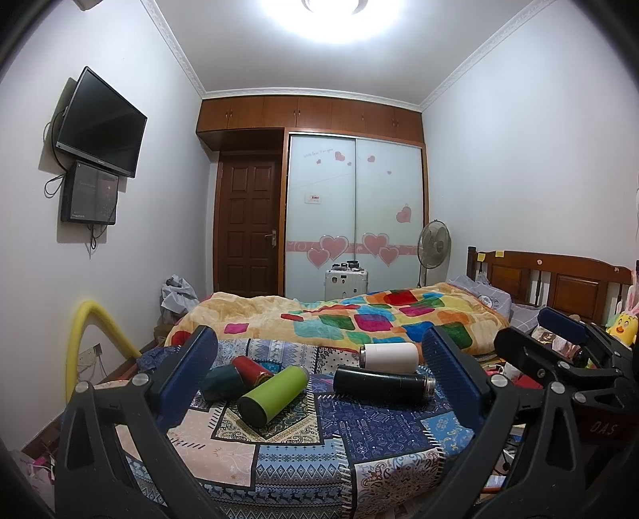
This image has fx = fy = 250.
How far away from the viewer does the red cup at pixel (x=251, y=367) sit? (in metres)

0.477 m.

Which of these two is further from the camera: the colourful blanket at pixel (x=359, y=319), the patterned cloth at pixel (x=303, y=451)?

The colourful blanket.

Please estimate how far the black cup at pixel (x=382, y=386) lies from point (x=504, y=381). (in metres)

0.418 m.

Find which of the dark teal cup at pixel (x=219, y=383) and the white cup at pixel (x=387, y=354) lies farther from the camera.

The white cup.

Point (x=504, y=381) vs point (x=489, y=183): is the first one nearer the camera?

Yes.

Is it the case that point (x=148, y=260) lies farther from the camera than the black cup at pixel (x=382, y=386)?

Yes.

